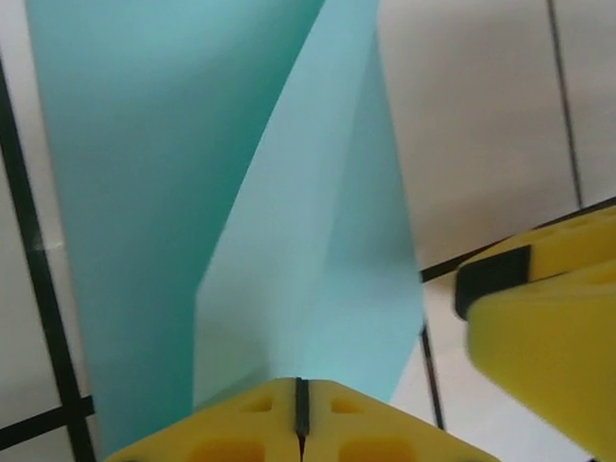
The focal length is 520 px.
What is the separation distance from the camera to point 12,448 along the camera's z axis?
9.8cm

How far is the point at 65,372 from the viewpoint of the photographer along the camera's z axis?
10.3cm

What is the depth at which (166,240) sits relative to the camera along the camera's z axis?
4.55 inches

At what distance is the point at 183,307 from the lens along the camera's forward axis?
0.12 meters

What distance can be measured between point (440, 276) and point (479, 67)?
7.5cm

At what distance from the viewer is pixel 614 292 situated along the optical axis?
9.0 centimetres

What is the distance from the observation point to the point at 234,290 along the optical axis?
8.8 centimetres

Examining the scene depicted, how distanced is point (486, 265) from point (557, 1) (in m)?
0.13

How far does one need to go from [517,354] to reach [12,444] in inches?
3.96

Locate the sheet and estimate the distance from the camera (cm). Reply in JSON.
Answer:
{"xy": [154, 124], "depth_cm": 11.4}

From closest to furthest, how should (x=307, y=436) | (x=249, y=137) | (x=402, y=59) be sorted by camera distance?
(x=307, y=436) < (x=249, y=137) < (x=402, y=59)

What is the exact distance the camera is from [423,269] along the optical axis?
0.16 m

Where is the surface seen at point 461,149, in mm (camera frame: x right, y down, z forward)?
(51, -27, 173)

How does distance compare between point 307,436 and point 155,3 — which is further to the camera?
point 155,3

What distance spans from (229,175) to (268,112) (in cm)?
2.0

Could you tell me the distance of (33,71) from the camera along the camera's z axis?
0.329 feet

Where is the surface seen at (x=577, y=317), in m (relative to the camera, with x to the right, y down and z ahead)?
(0.049, 0.016, 0.095)

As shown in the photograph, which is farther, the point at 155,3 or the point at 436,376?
the point at 436,376
